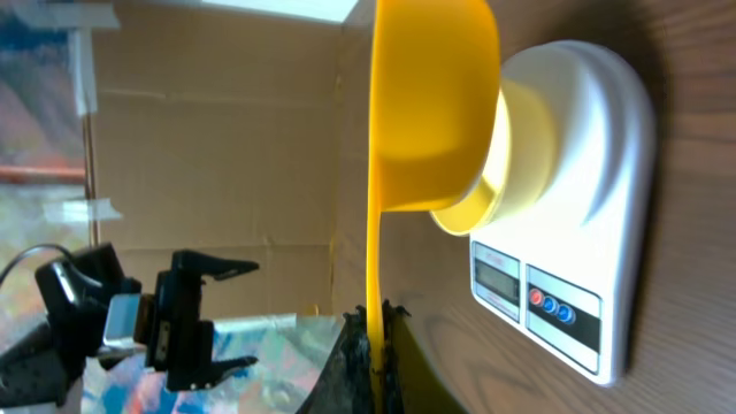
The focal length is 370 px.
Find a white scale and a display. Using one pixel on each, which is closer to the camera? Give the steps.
White scale: at (553, 254), depth ~ 25.9 cm
Display: at (491, 277), depth ~ 33.4 cm
Compare the depths: 25.9 < 33.4
Answer: white scale
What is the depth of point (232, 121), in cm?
93.2
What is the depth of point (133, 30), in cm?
84.4
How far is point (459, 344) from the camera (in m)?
0.420
